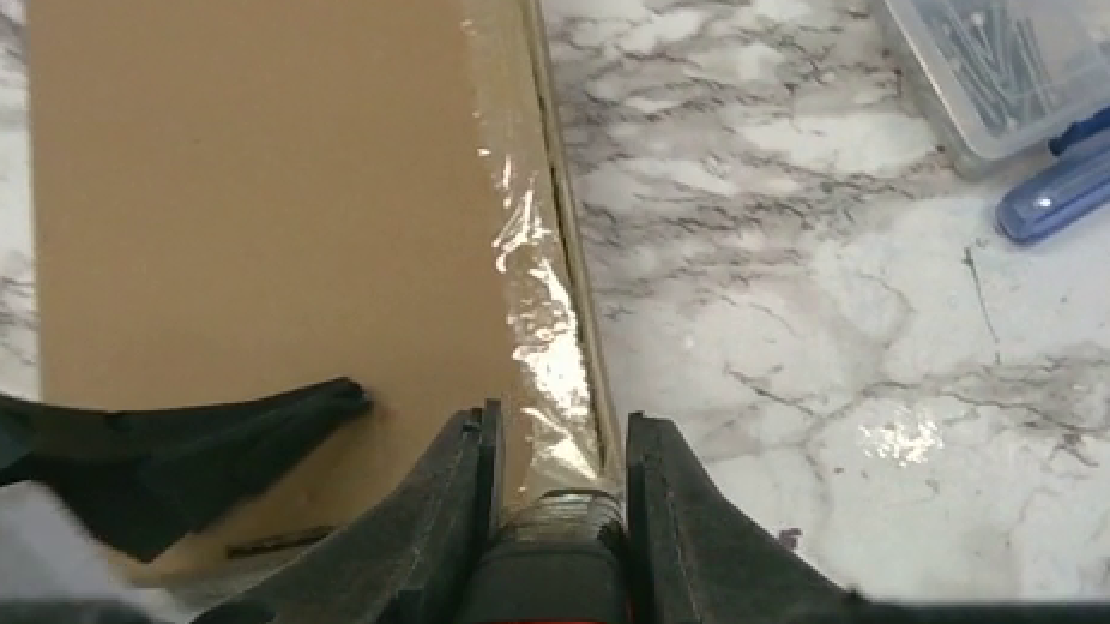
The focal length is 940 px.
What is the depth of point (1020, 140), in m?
0.313
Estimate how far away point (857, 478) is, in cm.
33.1
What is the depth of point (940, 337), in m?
0.338
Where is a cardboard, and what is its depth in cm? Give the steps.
Pixel: (300, 181)
Endpoints: (36, 234), (555, 129)
Size in pixels = √((555 - 36)² + (234 - 129)²) = 530 px
True size ≈ 18.3 cm
Depth = focal length · true size / size in pixels = 940 · 18.3 / 530 = 32.5 cm
